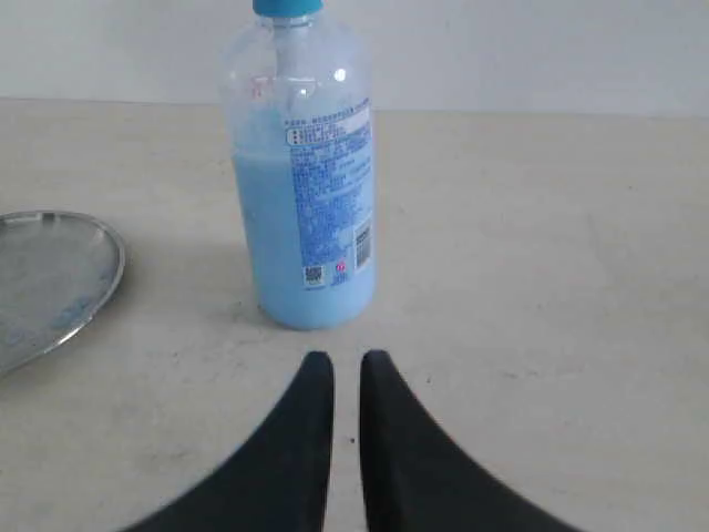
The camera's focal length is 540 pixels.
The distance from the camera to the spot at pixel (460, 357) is 0.351 m.
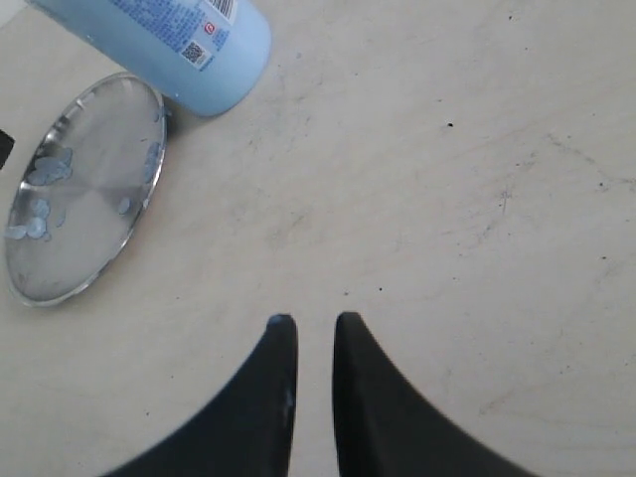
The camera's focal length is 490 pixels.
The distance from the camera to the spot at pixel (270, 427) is 0.072 m.
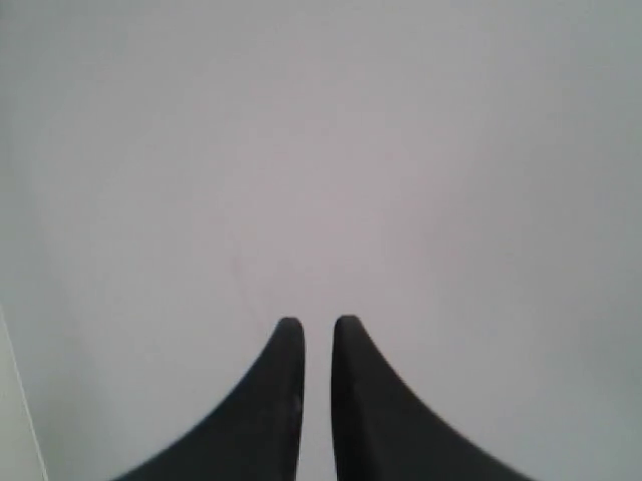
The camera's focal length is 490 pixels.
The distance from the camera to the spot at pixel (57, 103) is 0.459 m.
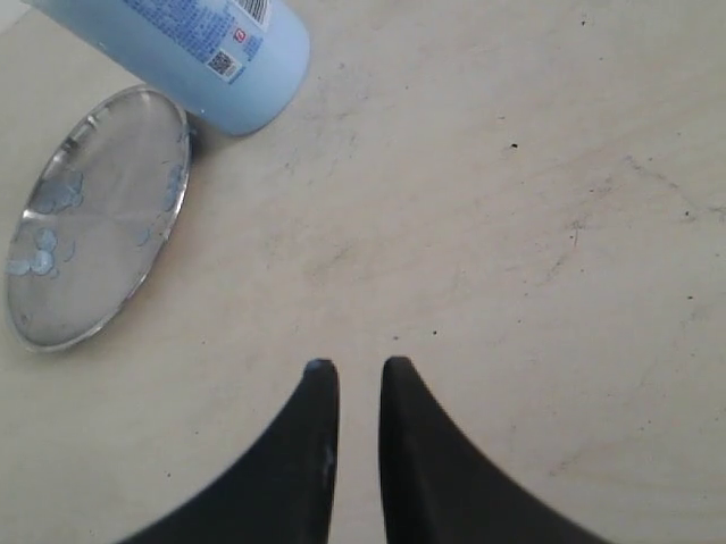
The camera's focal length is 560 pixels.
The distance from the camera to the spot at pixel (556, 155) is 0.229 m.
